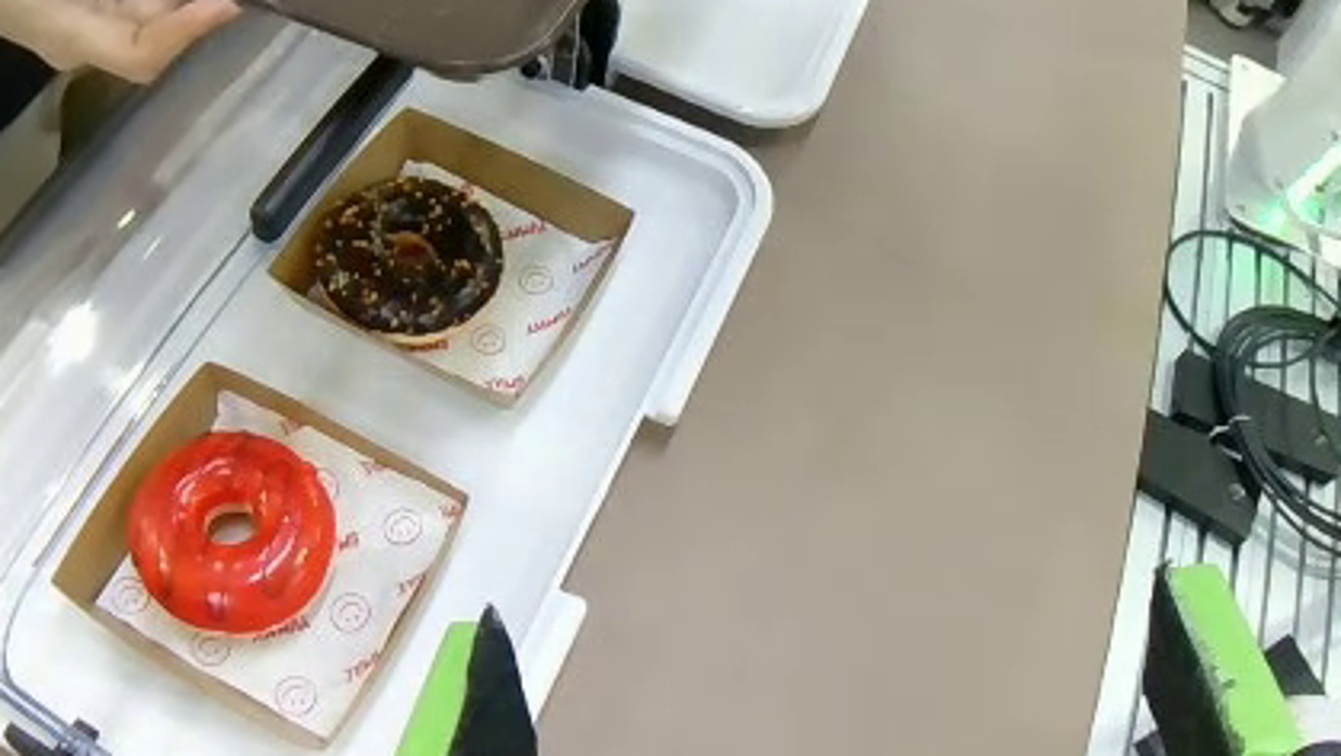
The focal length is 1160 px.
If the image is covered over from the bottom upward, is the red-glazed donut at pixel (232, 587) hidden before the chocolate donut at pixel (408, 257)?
yes

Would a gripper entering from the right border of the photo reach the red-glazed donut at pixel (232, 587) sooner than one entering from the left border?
no

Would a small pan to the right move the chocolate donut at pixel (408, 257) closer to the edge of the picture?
yes

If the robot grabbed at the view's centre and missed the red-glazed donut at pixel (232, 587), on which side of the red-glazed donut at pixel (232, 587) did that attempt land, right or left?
right

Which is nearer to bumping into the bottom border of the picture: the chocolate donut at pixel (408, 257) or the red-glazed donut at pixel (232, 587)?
the red-glazed donut

